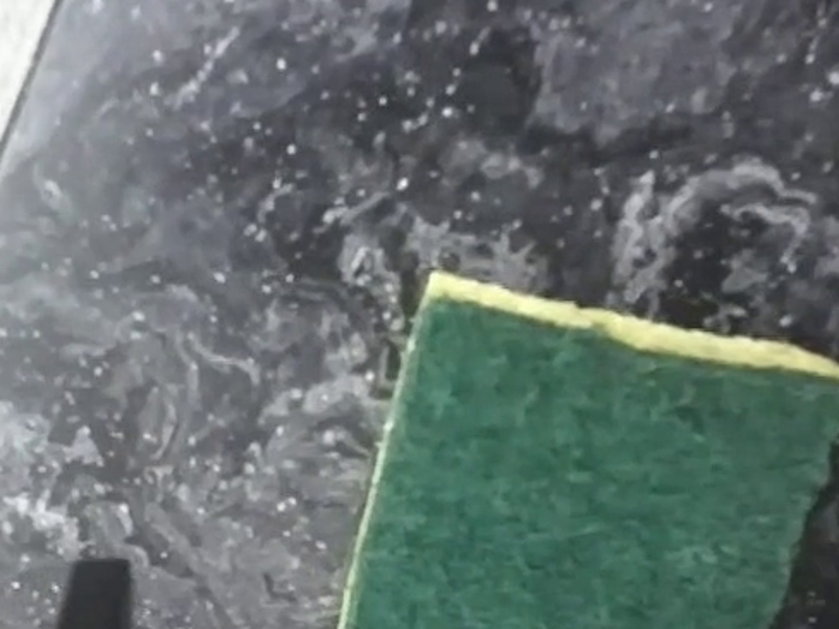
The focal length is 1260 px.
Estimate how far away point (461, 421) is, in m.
0.208
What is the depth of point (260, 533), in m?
0.240
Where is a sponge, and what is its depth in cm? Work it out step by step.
Pixel: (602, 459)
Endpoints: (371, 482), (788, 569)
Size in pixels = sqrt((788 - 371)^2 + (569 - 482)^2) = 426 px
Physical size: about 7.2 cm
Depth = focal length * physical size / size in pixels = 1260 * 7.2 / 426 = 21.3 cm
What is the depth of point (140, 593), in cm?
24.8
